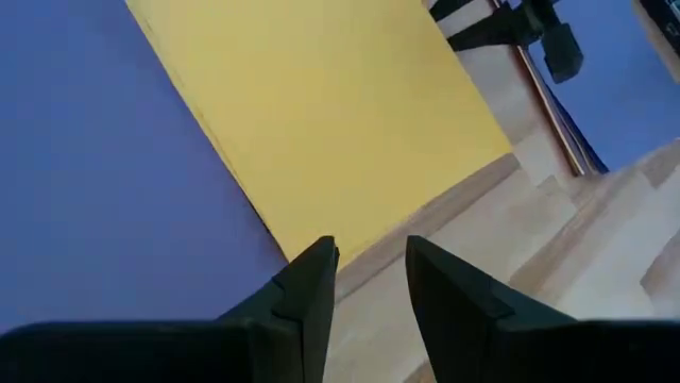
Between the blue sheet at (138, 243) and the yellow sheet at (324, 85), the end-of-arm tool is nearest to the blue sheet.
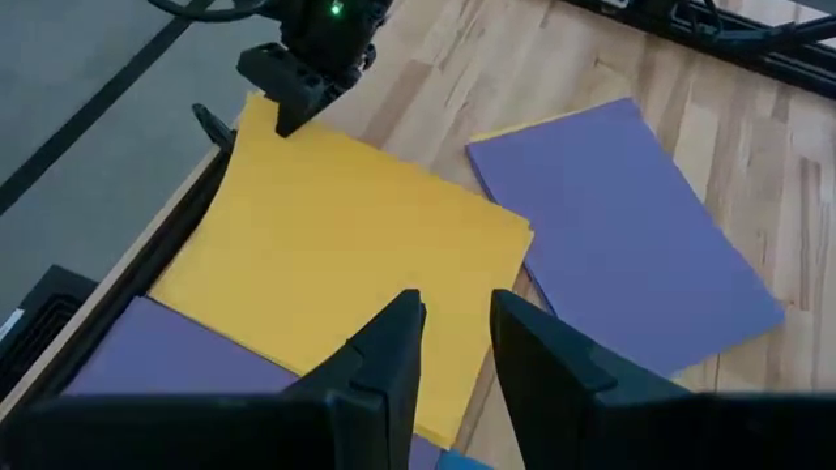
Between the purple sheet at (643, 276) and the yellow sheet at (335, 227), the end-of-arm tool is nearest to the yellow sheet.
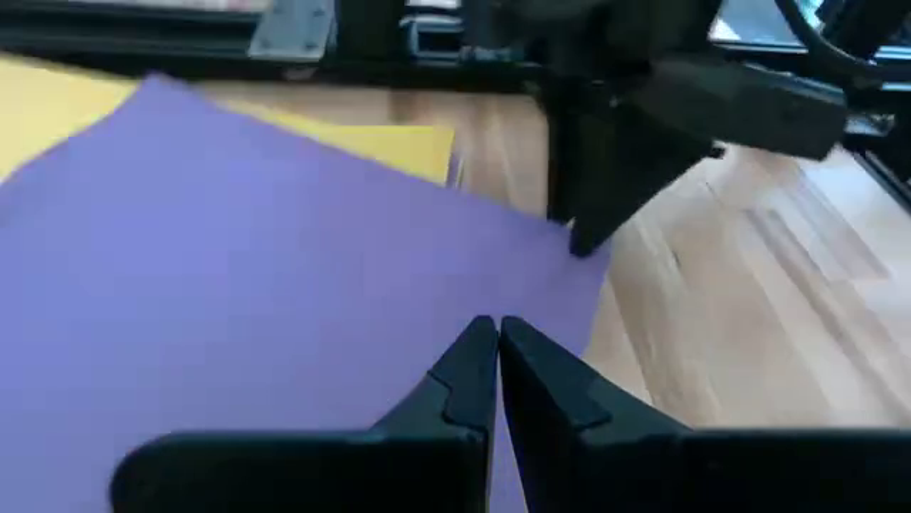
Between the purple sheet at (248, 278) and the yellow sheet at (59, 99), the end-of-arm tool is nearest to the purple sheet.
